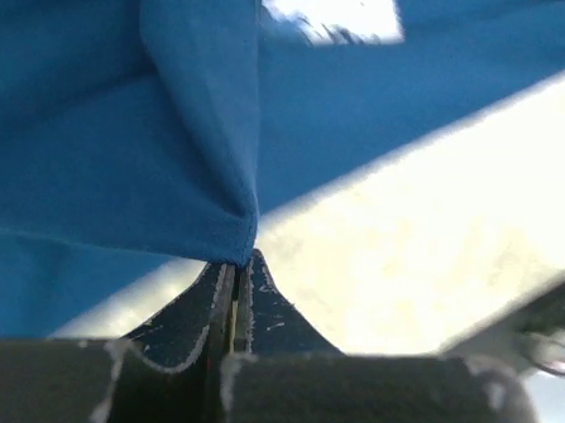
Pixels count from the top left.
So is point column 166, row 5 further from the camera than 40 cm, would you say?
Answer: no
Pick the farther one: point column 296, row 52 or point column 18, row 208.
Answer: point column 296, row 52
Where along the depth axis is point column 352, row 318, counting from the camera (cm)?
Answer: 42.6
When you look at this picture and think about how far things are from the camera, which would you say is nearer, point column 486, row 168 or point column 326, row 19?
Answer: point column 326, row 19
